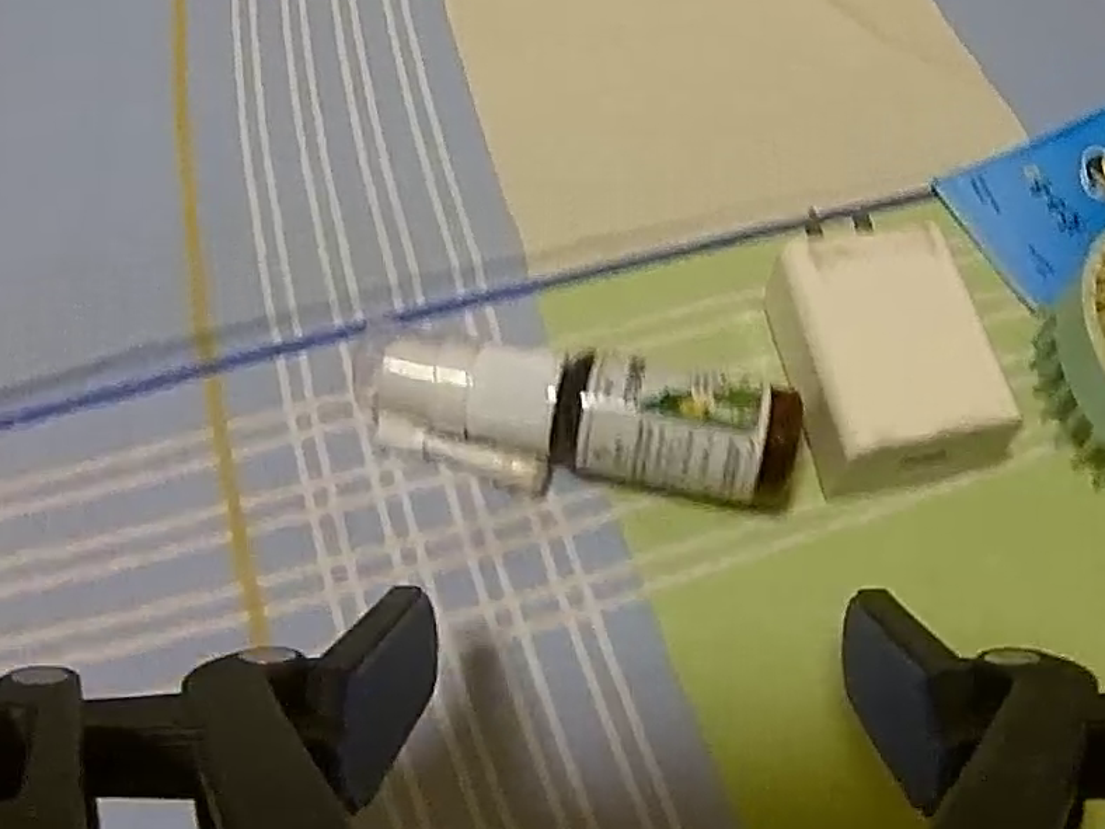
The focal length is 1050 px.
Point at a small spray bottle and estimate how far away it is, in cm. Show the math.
Location: (609, 415)
Edge pixels: (377, 375), (797, 450)
Span in the image = sqrt((797 - 377)**2 + (450 - 375)**2) = 427 px
Physical span ~ 8.4 cm
Distance from the camera = focal length * physical span / span in the image = 1050 * 8.4 / 427 = 20.7 cm
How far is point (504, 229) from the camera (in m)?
0.243
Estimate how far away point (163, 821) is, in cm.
16.4
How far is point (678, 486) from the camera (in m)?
0.205
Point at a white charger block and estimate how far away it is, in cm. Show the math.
Location: (874, 320)
Edge pixels: (849, 232), (930, 478)
Span in the image = sqrt((930 - 849)**2 + (478 - 232)**2) = 259 px
Physical span ~ 5.6 cm
Distance from the camera = focal length * physical span / span in the image = 1050 * 5.6 / 259 = 22.7 cm
